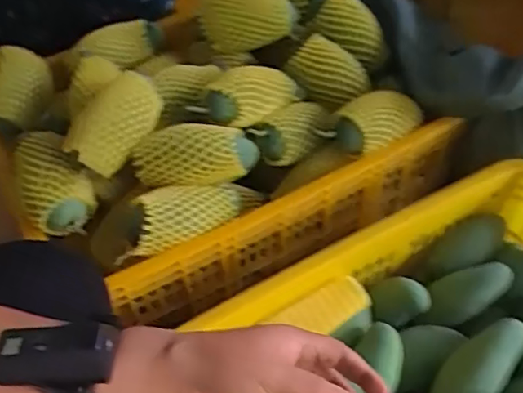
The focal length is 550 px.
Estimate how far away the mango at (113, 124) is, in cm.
62.9
